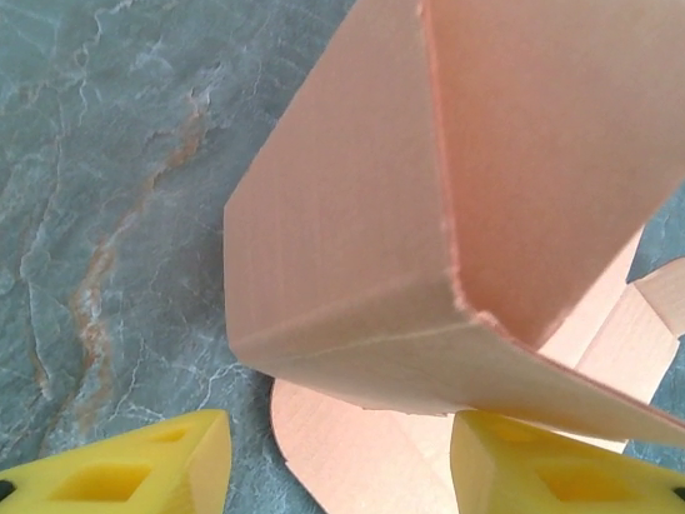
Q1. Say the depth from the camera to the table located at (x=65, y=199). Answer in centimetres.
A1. The camera is 13.6 centimetres from the table located at (x=65, y=199).

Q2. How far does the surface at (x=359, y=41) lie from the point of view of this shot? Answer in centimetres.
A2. Roughly 7.4 centimetres.

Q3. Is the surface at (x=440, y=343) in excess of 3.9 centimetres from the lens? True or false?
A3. True.

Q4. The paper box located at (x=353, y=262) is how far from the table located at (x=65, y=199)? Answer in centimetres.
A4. Approximately 10.4 centimetres.

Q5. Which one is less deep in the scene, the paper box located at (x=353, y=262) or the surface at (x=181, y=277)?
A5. It looks like the paper box located at (x=353, y=262) is nearer.

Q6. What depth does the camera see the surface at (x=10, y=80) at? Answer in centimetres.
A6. Looks like 13.6 centimetres.

